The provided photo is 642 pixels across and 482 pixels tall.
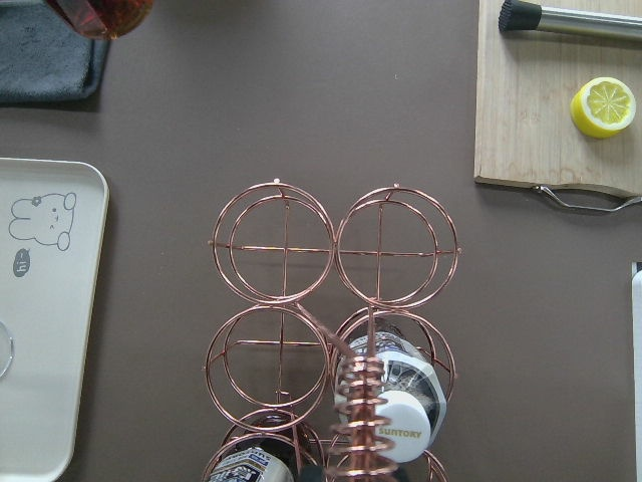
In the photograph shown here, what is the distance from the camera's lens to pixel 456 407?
446 mm

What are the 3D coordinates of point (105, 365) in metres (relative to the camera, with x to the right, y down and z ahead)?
(-0.205, 0.115, 0.444)

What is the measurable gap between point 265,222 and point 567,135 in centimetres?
32.7

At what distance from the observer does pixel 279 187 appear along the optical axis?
477 mm

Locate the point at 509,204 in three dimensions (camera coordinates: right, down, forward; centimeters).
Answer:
(19.5, -4.1, 48.6)

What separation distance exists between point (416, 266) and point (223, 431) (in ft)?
0.802

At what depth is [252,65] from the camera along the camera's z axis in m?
0.507

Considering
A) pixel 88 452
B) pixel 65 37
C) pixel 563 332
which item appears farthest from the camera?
pixel 65 37

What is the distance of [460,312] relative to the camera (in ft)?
1.519

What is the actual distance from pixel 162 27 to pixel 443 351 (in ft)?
1.497

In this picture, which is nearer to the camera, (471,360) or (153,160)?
(471,360)

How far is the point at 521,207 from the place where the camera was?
0.485 meters

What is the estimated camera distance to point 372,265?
47.0 centimetres

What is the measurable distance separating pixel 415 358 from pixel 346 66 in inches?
13.38

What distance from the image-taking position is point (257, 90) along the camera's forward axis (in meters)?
0.502

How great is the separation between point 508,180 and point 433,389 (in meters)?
0.266

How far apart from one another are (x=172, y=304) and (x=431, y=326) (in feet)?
0.831

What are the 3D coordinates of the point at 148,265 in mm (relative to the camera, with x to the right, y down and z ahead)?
(-171, 22, 463)

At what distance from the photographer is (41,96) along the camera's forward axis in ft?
1.577

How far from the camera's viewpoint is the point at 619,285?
1.550 feet

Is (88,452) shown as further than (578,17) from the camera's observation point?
No

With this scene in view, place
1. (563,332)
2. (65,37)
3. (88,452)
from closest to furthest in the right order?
1. (88,452)
2. (563,332)
3. (65,37)
